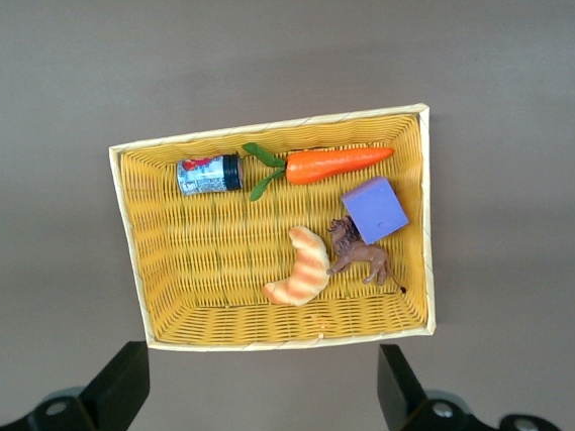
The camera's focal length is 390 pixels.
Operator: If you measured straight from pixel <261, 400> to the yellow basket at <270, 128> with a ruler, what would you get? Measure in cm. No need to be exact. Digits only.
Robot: 42
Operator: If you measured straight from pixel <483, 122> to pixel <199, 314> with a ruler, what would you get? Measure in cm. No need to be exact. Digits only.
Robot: 48
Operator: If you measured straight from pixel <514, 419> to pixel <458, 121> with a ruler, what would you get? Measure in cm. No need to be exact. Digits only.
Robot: 48
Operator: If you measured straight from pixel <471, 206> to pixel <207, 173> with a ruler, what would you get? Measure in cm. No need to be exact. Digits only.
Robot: 36
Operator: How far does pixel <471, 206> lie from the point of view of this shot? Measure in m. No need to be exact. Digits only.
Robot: 0.53
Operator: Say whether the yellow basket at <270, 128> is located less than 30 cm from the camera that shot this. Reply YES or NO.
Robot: NO
